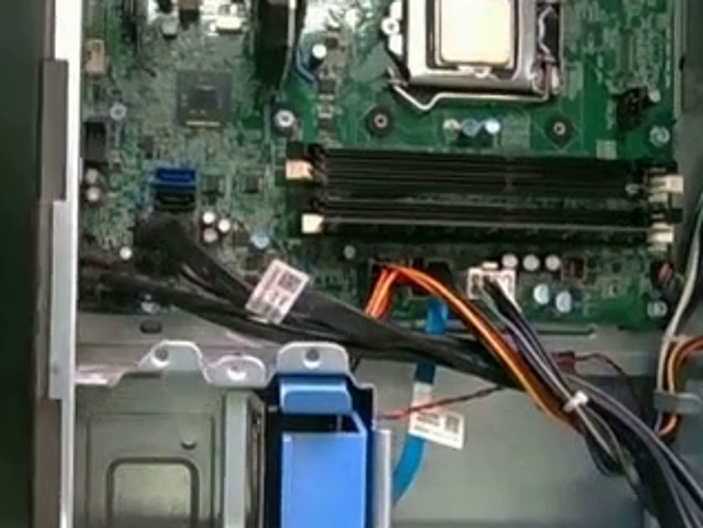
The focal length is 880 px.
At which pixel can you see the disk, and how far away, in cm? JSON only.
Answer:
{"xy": [320, 458], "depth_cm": 20.9}

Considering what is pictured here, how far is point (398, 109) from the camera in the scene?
367mm

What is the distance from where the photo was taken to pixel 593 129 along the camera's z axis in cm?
38.1

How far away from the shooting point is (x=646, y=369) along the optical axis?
14.98 inches

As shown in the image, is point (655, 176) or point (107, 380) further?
point (655, 176)

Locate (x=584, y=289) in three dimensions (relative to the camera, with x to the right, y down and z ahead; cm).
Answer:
(9.6, 1.1, 37.4)

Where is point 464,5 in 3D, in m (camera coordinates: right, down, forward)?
(0.045, -0.104, 0.371)

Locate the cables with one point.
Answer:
[497,336]

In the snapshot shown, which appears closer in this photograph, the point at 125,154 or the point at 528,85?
the point at 125,154

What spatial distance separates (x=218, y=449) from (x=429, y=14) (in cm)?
19.6

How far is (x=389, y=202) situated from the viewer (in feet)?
1.157

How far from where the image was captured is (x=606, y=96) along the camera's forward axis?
38.3 cm

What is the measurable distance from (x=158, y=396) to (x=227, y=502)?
0.154 m

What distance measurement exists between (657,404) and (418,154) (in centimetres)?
13.8

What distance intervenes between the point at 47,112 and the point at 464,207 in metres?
0.197

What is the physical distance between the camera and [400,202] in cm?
35.3

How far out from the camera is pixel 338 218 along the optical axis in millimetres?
339

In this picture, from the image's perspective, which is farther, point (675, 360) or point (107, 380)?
point (675, 360)

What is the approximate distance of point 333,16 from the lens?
366 mm
